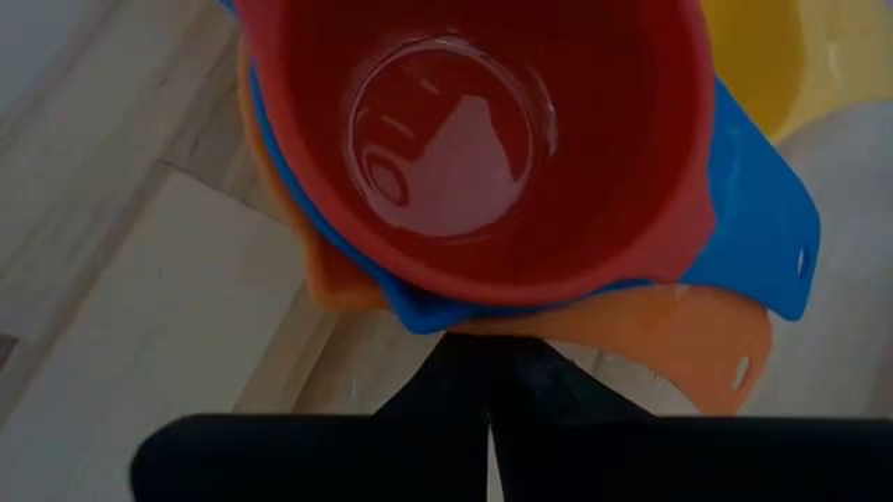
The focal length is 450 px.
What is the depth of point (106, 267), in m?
0.108
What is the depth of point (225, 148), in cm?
11.6
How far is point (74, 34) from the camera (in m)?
0.107
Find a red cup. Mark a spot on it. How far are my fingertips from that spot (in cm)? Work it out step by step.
Where the fingertips would meet: pixel (491, 334), depth ~ 11.0 cm
Red cup: pixel (494, 123), depth ~ 10.2 cm
Forward = object depth - fingertip depth = 10.2 - 11.0 = -0.8 cm
Right of the fingertips ~ 0.0 cm
Down from the fingertips ~ -4.9 cm
Straight-line distance = sqrt(forward**2 + right**2 + down**2) = sqrt((-0.8)**2 + 0.0**2 + (-4.9)**2) = 5.0 cm
